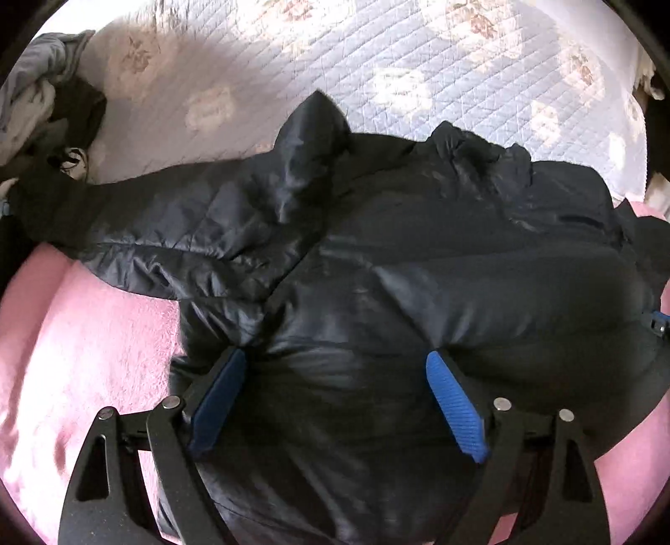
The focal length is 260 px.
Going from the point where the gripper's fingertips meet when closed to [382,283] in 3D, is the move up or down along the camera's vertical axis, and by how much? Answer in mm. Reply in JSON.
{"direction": "up", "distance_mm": 33}

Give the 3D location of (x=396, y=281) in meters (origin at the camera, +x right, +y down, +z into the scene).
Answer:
(0.034, 0.001, 0.137)

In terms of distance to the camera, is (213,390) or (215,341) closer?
(213,390)

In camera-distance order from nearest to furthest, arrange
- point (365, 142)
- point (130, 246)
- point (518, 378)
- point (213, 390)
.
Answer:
point (213, 390)
point (518, 378)
point (130, 246)
point (365, 142)

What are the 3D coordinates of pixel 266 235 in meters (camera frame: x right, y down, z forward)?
(-0.043, -0.028, 0.158)

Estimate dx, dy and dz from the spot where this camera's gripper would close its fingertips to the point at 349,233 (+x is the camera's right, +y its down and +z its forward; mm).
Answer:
(11, -65, 38)

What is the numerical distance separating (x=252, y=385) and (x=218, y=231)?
4.04 inches

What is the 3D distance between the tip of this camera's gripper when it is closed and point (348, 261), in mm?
49

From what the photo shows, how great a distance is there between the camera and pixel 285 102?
12.25 inches

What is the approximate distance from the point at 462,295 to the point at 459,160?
8.67 inches

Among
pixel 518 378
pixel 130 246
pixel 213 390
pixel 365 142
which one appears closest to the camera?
pixel 213 390

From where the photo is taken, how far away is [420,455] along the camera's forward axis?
0.087m

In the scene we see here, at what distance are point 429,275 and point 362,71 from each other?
337 millimetres

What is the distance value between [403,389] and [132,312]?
21.8 cm

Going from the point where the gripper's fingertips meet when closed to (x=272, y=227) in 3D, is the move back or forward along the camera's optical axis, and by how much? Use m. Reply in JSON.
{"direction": "forward", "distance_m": 0.033}

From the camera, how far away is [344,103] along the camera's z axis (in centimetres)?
31.0

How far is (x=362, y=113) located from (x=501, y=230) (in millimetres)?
255

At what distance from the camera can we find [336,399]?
0.351 ft

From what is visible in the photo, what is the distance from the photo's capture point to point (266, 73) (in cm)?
28.7

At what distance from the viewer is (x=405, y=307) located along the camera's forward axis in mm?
131

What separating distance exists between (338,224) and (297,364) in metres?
0.099

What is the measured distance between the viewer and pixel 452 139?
0.272m

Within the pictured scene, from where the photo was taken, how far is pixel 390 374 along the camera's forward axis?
0.114 metres

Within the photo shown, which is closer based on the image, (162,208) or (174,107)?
(162,208)

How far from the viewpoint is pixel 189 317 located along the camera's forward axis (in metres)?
0.115

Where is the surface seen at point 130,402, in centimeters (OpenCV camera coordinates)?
(-15.3, 9.2, 13.1)

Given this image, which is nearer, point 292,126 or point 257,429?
point 257,429
